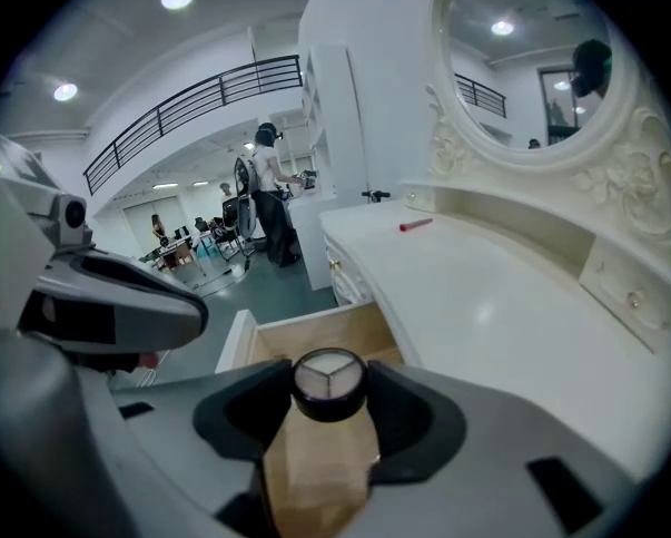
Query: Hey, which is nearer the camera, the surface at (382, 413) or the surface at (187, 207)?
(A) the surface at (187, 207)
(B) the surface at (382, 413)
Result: (B) the surface at (382, 413)
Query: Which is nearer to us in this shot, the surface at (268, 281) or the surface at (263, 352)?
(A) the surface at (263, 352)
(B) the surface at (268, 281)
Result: (A) the surface at (263, 352)
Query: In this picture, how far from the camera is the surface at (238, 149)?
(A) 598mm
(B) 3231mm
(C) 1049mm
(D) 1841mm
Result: (B) 3231mm
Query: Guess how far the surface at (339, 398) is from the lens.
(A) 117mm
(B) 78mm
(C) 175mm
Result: (B) 78mm
